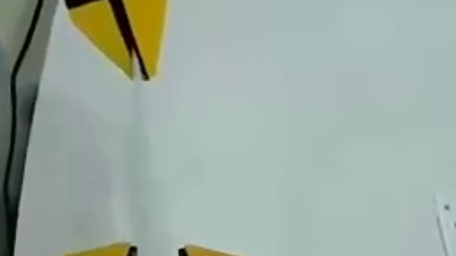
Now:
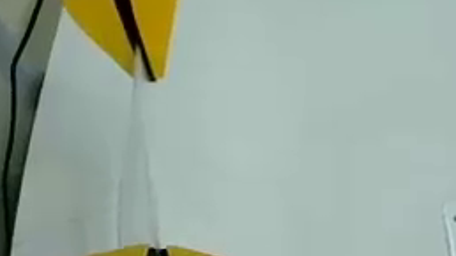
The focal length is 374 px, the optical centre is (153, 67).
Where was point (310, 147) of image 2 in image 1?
[300, 146]
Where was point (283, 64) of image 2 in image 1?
[270, 68]
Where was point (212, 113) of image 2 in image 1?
[203, 119]
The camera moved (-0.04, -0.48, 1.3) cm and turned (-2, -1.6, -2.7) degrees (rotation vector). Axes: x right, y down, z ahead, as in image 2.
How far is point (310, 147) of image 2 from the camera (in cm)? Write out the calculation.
In image 1: (300, 146)
Lens distortion: too large to triangulate
Estimated depth ≈ 44.5 cm
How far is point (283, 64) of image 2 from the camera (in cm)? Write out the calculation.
In image 1: (270, 68)
Lens distortion: too large to triangulate
Estimated depth ≈ 52.4 cm
